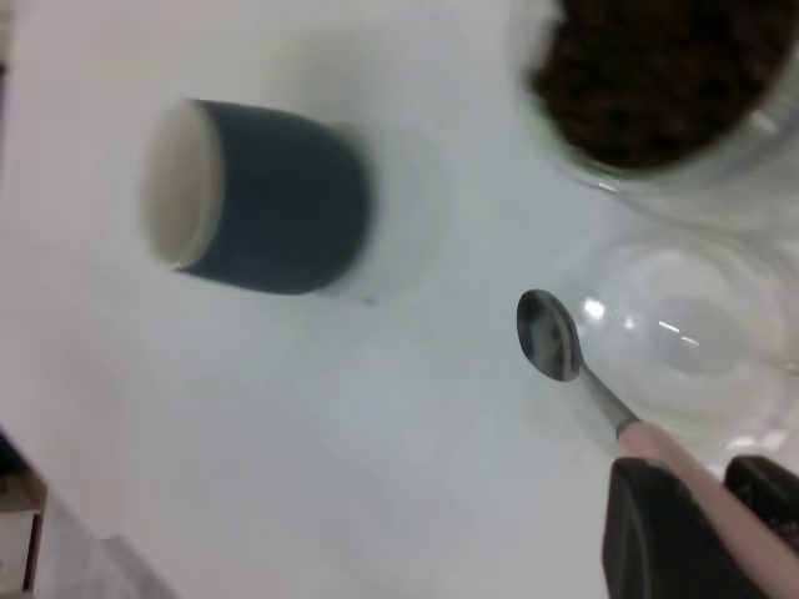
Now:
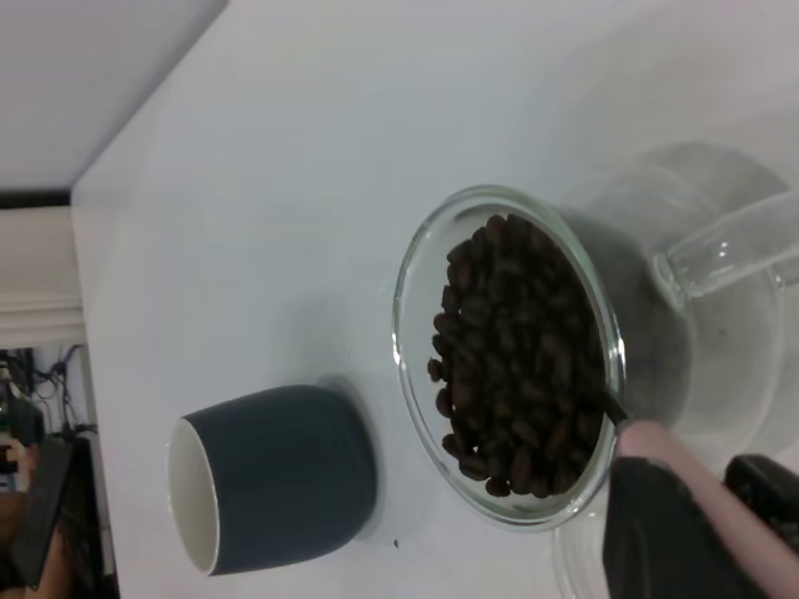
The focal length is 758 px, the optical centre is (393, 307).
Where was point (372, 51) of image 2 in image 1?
out of view
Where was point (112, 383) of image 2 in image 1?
[34, 107]
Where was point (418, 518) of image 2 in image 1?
[402, 277]
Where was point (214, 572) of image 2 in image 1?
[189, 266]
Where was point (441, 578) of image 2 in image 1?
[410, 336]
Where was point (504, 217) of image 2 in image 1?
out of view
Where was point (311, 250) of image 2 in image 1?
out of view
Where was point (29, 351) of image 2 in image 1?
out of view
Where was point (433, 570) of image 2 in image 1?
[403, 329]
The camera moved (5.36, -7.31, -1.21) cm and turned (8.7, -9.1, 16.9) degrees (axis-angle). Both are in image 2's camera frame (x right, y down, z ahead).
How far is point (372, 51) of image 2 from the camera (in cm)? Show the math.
In image 1: out of view, so can't triangulate
Depth ≈ 37.1 cm
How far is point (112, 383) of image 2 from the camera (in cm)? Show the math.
In image 1: (34, 107)
Lens distortion: small
With the camera's turn undone = (34, 107) rotated by (-8.7, 9.1, -16.9) degrees = (153, 320)
Disparity in y = 320 - 383 = -63 px
Pixels from centre = 320 - 307 = 13 px
Depth = (focal length × move down - pixels from centre × move ahead) / disparity = (758 × (-7.31) - 13 × (-1.21)) / (-63) = (-5540.98 - (-15.73)) / (-63) = -5525.25 / (-63) = 87.7 cm
